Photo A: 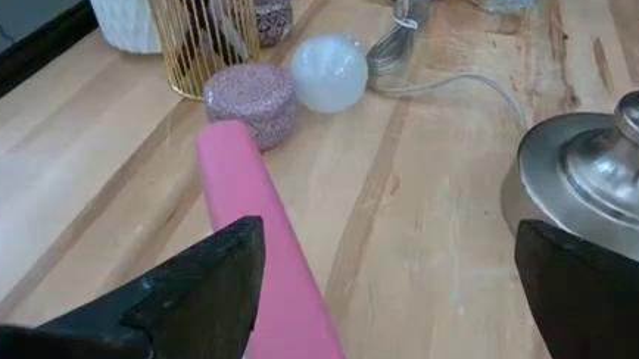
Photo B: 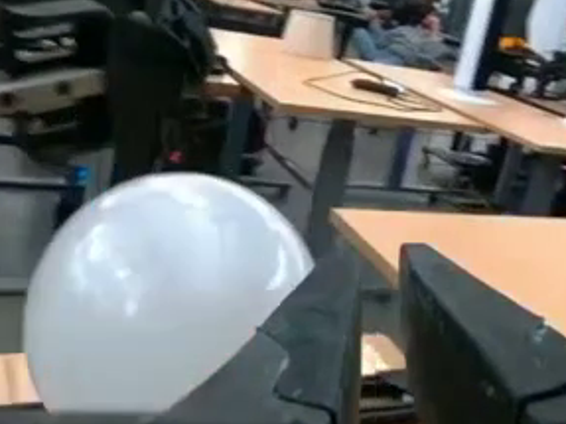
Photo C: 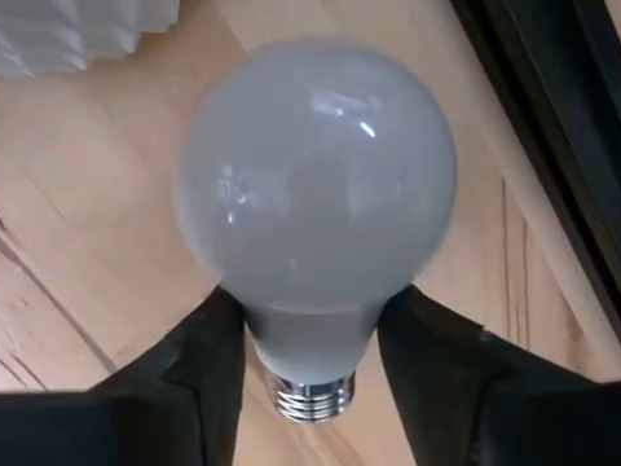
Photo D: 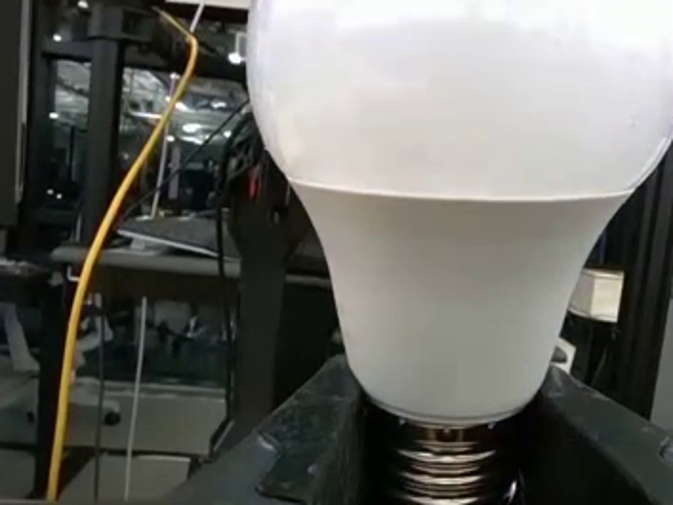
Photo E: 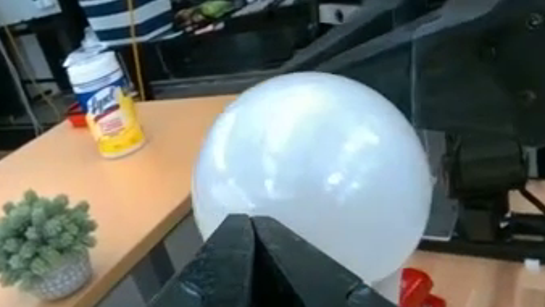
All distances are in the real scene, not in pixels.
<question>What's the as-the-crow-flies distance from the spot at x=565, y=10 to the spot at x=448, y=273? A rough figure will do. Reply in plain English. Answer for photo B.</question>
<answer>About 4.00 meters apart.</answer>
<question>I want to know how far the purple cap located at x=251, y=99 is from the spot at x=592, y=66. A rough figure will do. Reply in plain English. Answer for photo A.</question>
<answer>The distance is about 0.31 meters.</answer>
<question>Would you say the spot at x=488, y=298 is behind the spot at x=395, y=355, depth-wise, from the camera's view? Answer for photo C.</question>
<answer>Yes.</answer>
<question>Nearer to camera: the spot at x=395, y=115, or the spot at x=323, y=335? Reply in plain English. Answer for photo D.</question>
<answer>It's the spot at x=395, y=115.</answer>
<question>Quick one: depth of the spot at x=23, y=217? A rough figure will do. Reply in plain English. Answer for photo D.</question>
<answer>3.14 meters.</answer>
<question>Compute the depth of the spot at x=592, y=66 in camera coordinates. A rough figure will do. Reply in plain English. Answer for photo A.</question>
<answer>0.41 meters from the camera.</answer>
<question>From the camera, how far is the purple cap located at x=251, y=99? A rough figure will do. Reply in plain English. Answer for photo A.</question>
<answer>Roughly 0.32 meters.</answer>
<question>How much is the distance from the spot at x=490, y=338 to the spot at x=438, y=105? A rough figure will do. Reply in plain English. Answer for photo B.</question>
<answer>Roughly 2.41 meters in a straight line.</answer>
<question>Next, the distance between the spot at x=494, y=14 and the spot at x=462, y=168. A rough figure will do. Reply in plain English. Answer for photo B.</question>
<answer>~1.19 meters</answer>
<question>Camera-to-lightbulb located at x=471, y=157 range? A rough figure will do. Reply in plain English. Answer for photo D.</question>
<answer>The camera is 0.07 meters from the lightbulb located at x=471, y=157.</answer>
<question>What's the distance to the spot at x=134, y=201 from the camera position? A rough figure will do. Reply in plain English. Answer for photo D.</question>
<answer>The camera is 1.04 meters from the spot at x=134, y=201.</answer>
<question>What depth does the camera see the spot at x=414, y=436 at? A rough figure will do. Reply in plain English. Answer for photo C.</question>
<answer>0.09 meters or so.</answer>
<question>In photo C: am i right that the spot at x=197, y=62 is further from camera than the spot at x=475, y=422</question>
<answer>Yes.</answer>
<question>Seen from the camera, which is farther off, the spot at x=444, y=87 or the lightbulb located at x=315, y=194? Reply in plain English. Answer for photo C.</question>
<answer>The spot at x=444, y=87 sits farther back.</answer>
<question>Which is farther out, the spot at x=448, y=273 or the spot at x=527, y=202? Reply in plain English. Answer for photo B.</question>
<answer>Farther: the spot at x=527, y=202</answer>
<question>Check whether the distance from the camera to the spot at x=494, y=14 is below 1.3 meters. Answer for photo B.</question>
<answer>No.</answer>
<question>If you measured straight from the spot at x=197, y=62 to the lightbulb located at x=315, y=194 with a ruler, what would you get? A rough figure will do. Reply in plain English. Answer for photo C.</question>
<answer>It comes to 0.05 meters.</answer>
